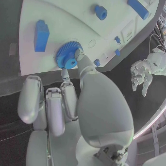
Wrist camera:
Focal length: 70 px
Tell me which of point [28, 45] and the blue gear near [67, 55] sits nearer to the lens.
point [28, 45]
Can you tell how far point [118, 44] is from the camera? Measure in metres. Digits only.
0.223
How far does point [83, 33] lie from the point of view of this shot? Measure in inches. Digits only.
4.2
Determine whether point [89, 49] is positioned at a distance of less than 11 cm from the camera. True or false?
false
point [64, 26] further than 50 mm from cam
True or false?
true
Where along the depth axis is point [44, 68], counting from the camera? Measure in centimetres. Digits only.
12.3
